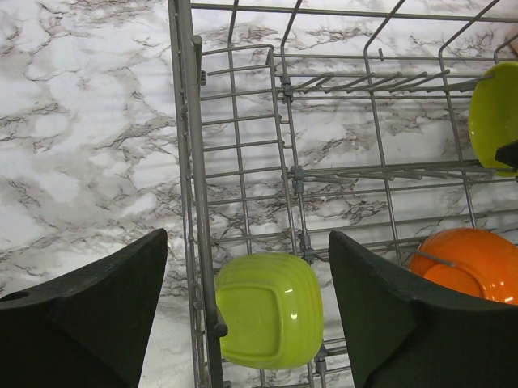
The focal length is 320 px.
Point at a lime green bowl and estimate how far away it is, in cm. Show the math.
Location: (269, 298)
Edge pixels: (264, 253), (276, 369)
Span in pixels = sqrt((276 - 264)**2 + (369 - 253)**2) = 117 px
Physical span ~ 9.4 cm
Depth = focal length * physical span / span in pixels = 320 * 9.4 / 117 = 25.7 cm
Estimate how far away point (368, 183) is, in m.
0.409
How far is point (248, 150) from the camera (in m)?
0.389
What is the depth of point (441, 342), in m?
0.057
